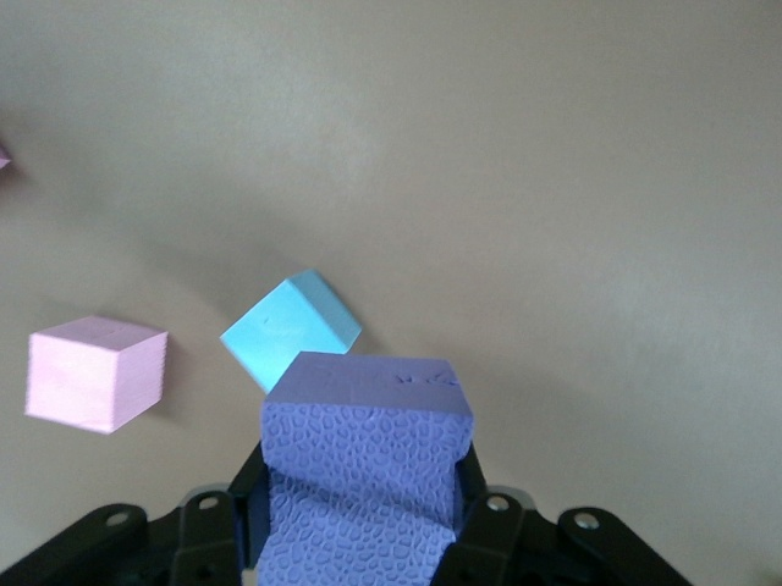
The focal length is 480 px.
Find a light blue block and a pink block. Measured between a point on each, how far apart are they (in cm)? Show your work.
Light blue block: pixel (292, 329), depth ~ 29.8 cm
Pink block: pixel (97, 372), depth ~ 31.7 cm
Offset in the image plane ~ 14.0 cm
Depth offset = 31.7 - 29.8 = 1.9 cm
Distance = sqrt(offset in the image plane**2 + depth offset**2) = sqrt(14.0**2 + 1.9**2) = 14.1 cm
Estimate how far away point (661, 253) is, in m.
0.328
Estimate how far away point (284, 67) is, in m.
0.328
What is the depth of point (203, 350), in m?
0.372
